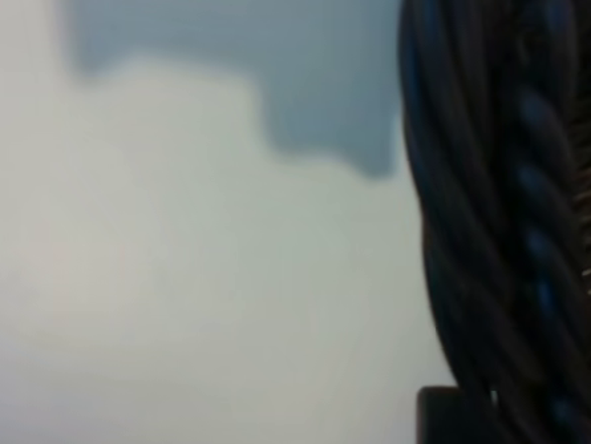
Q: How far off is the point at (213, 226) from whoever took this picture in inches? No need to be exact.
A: 6 inches
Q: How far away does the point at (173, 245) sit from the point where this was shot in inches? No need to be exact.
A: 6 inches
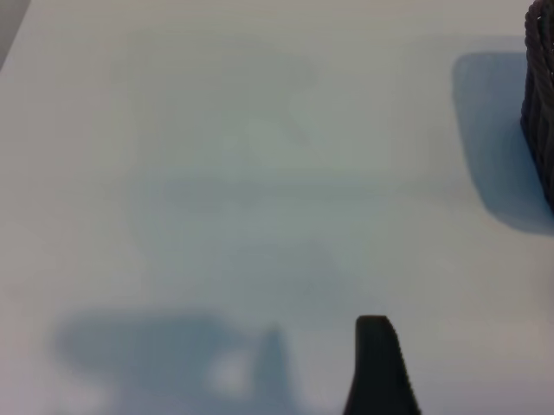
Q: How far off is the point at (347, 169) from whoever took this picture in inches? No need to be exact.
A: 13 inches
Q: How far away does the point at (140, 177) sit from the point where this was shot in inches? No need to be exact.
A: 12 inches
